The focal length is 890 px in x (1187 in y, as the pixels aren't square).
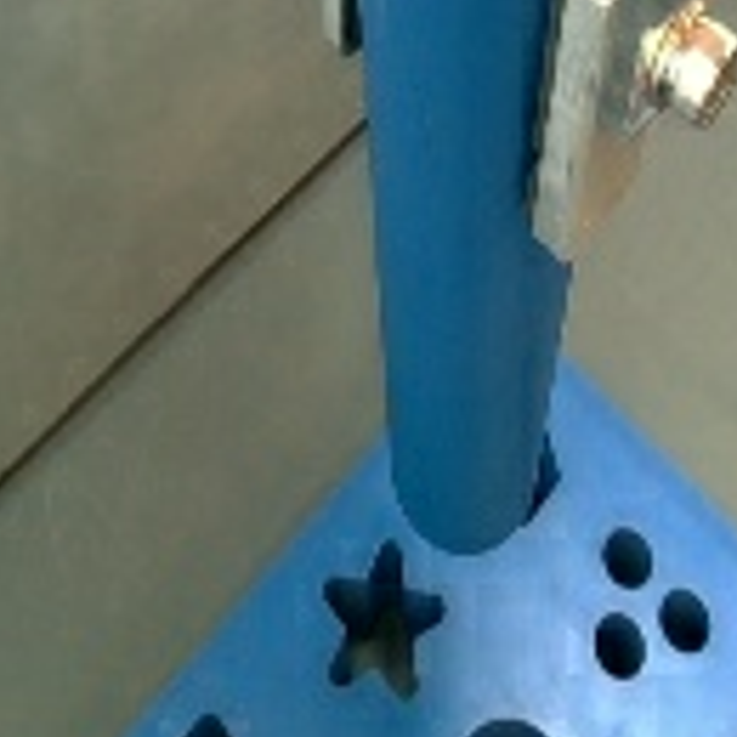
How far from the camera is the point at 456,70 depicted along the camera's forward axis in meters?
0.12

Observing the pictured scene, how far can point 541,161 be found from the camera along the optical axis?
133 millimetres

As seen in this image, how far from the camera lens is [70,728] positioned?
380mm

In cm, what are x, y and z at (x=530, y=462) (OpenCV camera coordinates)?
(3.8, 1.6, 20.7)

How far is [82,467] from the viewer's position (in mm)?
429

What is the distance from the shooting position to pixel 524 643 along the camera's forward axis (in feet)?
1.09

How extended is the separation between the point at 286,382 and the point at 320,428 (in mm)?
26

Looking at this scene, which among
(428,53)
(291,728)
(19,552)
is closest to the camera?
(428,53)

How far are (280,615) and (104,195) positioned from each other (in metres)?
0.19

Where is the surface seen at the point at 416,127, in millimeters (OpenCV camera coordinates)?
(7, -27, 133)

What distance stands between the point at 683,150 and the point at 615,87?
41.3 cm

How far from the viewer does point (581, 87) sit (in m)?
0.12

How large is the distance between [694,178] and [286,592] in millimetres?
293

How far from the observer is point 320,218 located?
1.586ft

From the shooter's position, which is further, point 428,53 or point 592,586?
point 592,586

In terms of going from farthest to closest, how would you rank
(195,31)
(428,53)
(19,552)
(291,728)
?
(195,31)
(19,552)
(291,728)
(428,53)

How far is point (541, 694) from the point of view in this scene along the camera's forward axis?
32.6 centimetres

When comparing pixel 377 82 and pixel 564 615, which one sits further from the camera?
pixel 564 615

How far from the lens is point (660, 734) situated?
0.32 metres

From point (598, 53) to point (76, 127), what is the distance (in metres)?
0.36

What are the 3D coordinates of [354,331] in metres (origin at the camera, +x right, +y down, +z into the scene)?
(-0.007, -0.014, 0.452)

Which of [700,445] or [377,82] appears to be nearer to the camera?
[377,82]

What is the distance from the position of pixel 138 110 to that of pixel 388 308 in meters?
0.30
